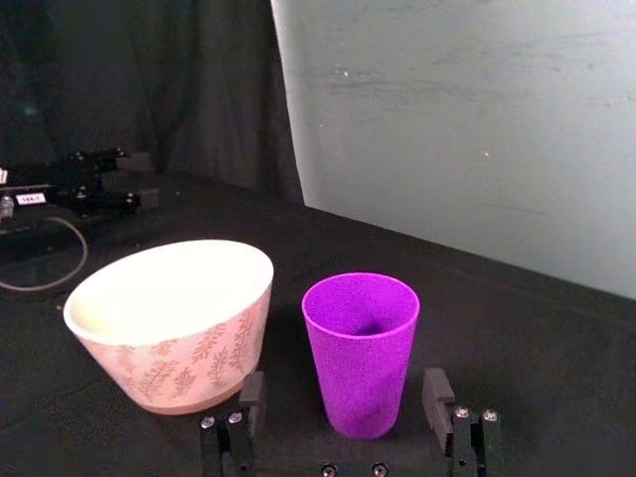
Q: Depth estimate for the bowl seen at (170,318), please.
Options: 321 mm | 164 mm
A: 321 mm
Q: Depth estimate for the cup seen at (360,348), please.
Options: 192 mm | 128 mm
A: 192 mm
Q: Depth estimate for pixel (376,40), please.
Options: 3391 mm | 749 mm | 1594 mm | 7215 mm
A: 749 mm
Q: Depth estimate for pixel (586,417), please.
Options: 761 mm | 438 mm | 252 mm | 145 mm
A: 252 mm
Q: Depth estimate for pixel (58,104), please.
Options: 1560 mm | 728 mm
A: 728 mm
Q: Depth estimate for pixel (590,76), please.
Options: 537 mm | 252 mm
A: 537 mm
